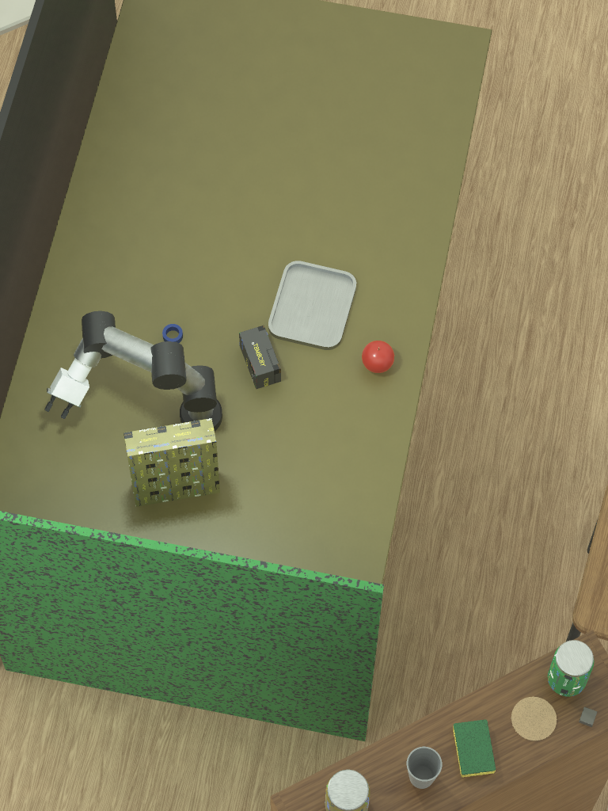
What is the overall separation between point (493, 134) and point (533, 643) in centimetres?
163.1

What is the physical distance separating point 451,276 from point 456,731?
2110 millimetres

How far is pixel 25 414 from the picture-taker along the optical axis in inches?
192.32

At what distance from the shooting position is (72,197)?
5.146 metres

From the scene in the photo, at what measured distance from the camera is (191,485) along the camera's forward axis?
4735 mm

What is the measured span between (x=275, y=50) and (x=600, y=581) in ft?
5.218

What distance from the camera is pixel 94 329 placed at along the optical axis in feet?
15.383

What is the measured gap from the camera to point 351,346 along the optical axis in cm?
497.0

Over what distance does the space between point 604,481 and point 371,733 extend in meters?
0.985

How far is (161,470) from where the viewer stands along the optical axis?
4.627 m

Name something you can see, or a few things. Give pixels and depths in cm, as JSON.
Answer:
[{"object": "box", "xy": [172, 462], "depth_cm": 460.1}]

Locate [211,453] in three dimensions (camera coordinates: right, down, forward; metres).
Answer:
(-0.205, 0.106, 4.598)

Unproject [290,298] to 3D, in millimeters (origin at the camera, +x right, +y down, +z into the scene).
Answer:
(-34, -258, 5022)

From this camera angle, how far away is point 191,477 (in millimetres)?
4692

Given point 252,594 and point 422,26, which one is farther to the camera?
point 422,26

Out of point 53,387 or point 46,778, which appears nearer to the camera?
point 53,387

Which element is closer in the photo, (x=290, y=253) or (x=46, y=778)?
(x=290, y=253)

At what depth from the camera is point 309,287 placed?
5.037 metres
